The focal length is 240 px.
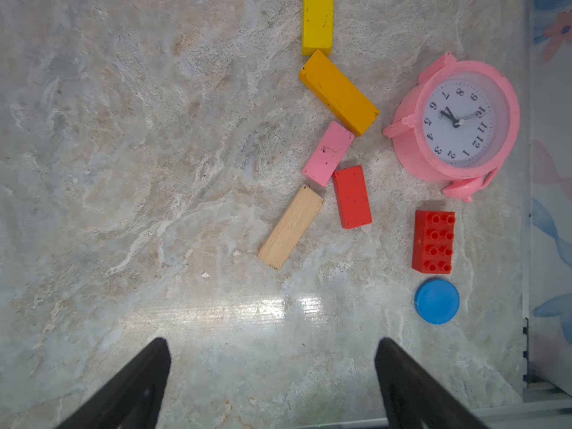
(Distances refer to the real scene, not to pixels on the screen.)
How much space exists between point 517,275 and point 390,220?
17.3 cm

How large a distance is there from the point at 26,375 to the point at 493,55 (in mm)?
637

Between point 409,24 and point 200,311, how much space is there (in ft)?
1.27

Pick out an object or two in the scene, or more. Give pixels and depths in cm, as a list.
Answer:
- yellow block (317, 26): 25.4 cm

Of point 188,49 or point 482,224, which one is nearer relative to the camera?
point 188,49

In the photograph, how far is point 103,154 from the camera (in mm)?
257

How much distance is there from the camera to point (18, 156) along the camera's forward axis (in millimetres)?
250

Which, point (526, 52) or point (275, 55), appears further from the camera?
point (526, 52)

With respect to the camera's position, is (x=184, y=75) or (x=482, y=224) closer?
(x=184, y=75)

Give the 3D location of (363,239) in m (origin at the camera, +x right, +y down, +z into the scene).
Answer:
(0.089, 0.027, 0.285)

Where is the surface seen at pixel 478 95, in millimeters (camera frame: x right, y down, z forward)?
(195, -113, 255)

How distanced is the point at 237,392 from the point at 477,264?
0.32 meters

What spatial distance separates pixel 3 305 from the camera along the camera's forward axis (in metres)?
0.26

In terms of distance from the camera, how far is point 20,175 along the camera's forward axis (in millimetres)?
251

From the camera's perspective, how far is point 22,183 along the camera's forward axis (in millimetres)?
252

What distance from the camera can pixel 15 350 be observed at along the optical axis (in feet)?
0.85

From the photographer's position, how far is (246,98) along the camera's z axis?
10.51 inches

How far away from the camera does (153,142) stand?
261 millimetres
